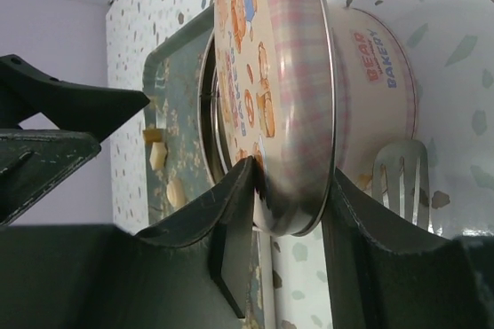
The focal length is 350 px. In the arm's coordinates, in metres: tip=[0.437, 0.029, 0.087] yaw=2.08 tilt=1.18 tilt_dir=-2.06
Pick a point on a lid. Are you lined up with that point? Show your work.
Lid: at (273, 35)
Where the gripper would land if lowered straight down: (397, 158)
Gap right in the image ≈ 0.032 m, after correcting for the viewing angle (in raw pixels, the point is left of the landing spot)
Gap up in the image ≈ 0.045 m
Image right, in the arm's axes = (cos(yaw), sin(yaw)) = (cos(2.08), sin(2.08)) = (-0.487, 0.873)
Image up, in the arm's axes = (-sin(yaw), cos(yaw)) = (-0.873, -0.487)
Move = gap right * image right + gap up * image up = 0.032 * (-0.487, 0.873) + 0.045 * (-0.873, -0.487) = (-0.055, 0.006) m
Goal = tip + move = (0.437, 0.029) + (-0.055, 0.006) = (0.382, 0.035) m
Distance to move = sqrt((-0.055)^2 + 0.006^2) = 0.055 m
Lined up (within 0.02 m)? 0.055 >= 0.02, so no
